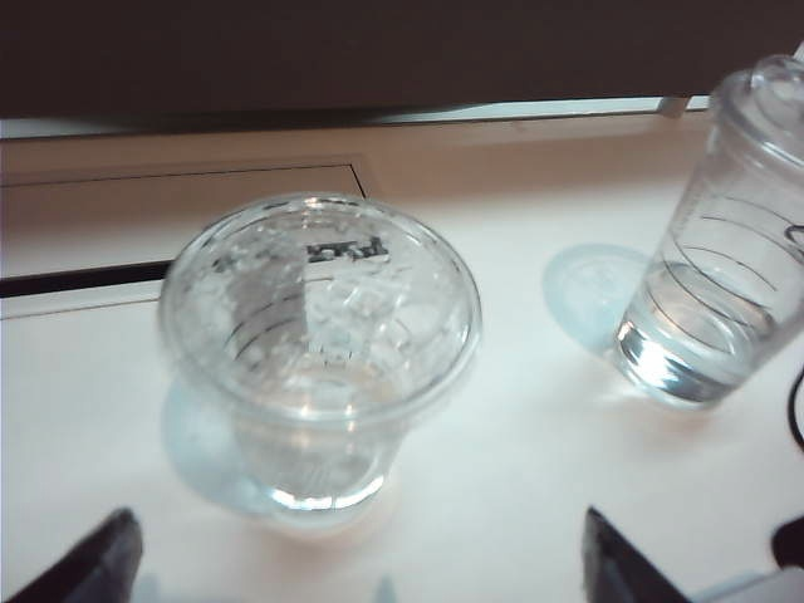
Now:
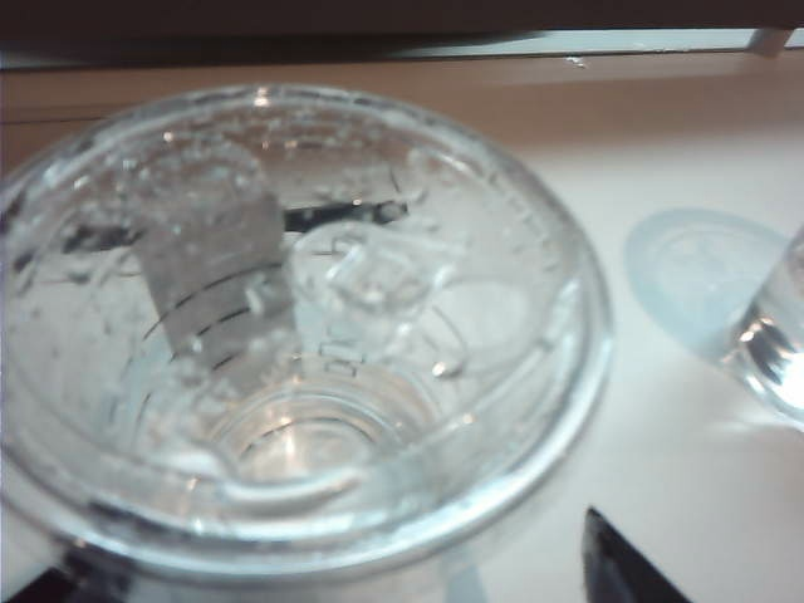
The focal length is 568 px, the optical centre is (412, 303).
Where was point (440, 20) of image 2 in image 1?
[410, 98]
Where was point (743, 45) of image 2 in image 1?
[653, 108]
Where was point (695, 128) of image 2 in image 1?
[607, 180]
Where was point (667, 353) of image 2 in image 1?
[567, 348]
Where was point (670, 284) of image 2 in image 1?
[574, 300]
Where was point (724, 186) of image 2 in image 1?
[623, 226]
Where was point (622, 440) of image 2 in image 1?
[530, 405]
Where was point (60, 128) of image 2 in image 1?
[124, 184]
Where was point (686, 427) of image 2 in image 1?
[574, 397]
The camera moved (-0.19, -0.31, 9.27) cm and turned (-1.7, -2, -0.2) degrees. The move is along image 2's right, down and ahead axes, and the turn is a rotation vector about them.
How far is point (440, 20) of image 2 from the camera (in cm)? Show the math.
Match in image 1: (410, 98)
Lens distortion: small
With the camera's turn undone = (410, 98) rotated by (1.7, 2, 0.2) degrees = (431, 79)
Shift in y = 79 - 20 = 59 px
Pixels from centre = 79 - 303 = -224 px
Depth = (focal length * move down - pixels from centre * move ahead) / shift = (568 * (-0.31) - (-224) * 9.27) / 59 = (-176.08 - (-2076.48)) / 59 = 1900.4 / 59 = 32.2 cm
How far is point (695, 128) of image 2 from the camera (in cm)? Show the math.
Match in image 1: (607, 180)
Lens distortion: small
With the camera's turn undone = (607, 180) rotated by (1.7, 2, 0.2) degrees = (631, 161)
Shift in x = 631 - 695 = -64 px
Pixels from centre = 631 - 412 = 219 px
Depth = (focal length * move right - pixels from centre * move ahead) / shift = (568 * (-0.19) - 219 * 9.27) / (-64) = (-107.92 - 2030.13) / (-64) = -2138.05 / (-64) = 33.4 cm
